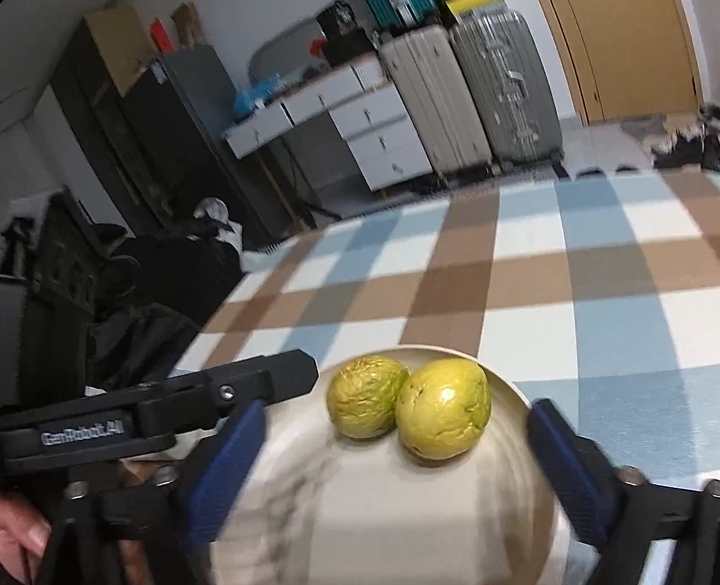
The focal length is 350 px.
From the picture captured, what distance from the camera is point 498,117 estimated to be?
133.5cm

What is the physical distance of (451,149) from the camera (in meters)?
1.521

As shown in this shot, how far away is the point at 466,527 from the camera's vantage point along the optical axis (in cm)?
13.4

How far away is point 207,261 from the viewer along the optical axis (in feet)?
2.512

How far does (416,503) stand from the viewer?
0.512 ft

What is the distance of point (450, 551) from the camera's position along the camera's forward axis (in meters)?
0.128

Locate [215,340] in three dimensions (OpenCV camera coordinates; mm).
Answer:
(-191, 61, 429)

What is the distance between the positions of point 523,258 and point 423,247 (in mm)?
117

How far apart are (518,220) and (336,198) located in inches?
79.59

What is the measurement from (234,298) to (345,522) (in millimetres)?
403

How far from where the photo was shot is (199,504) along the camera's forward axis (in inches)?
2.65

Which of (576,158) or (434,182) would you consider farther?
(434,182)

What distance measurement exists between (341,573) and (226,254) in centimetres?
78.7

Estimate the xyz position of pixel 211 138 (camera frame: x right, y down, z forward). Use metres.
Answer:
(-0.890, -0.908, 1.792)

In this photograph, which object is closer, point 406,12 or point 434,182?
point 406,12

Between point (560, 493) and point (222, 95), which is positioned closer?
point (560, 493)

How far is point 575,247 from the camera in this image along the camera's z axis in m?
0.252

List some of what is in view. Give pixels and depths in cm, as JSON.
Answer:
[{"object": "smoother fruit", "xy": [443, 410], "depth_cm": 15.2}, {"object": "wrinkled fruit", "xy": [367, 398], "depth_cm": 18.4}, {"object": "plate", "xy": [381, 543], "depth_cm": 14.6}]
